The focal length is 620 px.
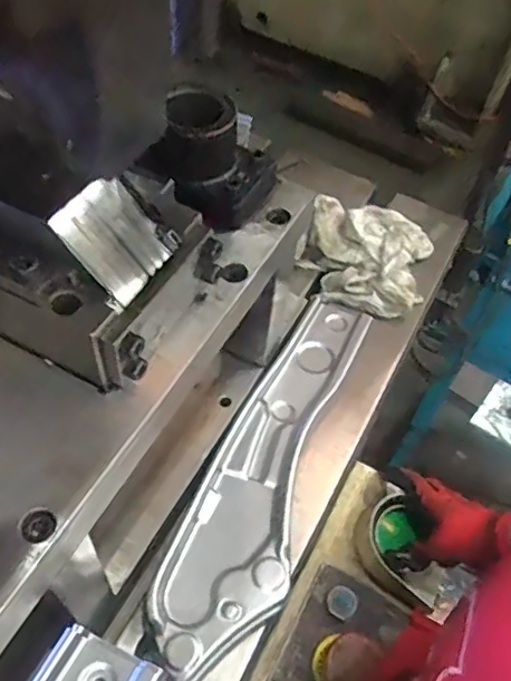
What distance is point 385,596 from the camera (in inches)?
23.71

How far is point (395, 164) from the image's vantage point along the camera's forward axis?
7.550 feet

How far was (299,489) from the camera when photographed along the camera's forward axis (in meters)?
0.634

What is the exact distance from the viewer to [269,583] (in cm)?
54.8

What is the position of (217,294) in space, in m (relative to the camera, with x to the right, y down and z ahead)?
(-0.029, -0.035, 0.482)

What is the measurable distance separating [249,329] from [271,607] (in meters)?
0.280

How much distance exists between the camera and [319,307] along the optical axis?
0.756 metres

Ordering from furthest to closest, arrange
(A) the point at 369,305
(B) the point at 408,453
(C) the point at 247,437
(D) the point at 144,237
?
(B) the point at 408,453, (A) the point at 369,305, (C) the point at 247,437, (D) the point at 144,237

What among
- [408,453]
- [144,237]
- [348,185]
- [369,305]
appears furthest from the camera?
[408,453]

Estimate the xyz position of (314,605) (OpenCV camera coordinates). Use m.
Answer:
(0.056, 0.254, 0.582)

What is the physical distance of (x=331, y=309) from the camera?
0.759 m

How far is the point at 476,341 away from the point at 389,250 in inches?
15.11

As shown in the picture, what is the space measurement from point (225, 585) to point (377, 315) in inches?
15.10

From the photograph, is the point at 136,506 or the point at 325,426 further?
the point at 325,426

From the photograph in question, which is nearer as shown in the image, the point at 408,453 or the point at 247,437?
the point at 247,437

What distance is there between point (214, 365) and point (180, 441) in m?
0.095

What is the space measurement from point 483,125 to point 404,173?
37.2cm

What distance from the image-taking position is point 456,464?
1.568 meters

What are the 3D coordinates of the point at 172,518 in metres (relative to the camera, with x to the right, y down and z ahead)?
(-0.081, 0.173, 0.598)

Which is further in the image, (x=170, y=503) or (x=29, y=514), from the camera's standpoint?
(x=170, y=503)

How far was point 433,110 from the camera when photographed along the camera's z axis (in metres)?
2.554

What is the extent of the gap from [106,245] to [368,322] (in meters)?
0.411

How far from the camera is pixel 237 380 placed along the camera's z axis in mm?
672
